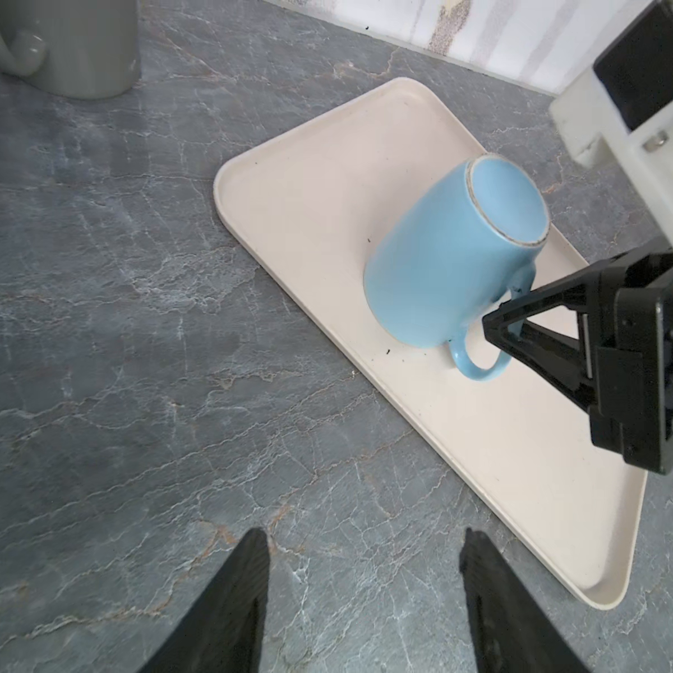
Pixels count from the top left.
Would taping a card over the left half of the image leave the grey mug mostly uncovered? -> no
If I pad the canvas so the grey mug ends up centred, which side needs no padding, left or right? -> right
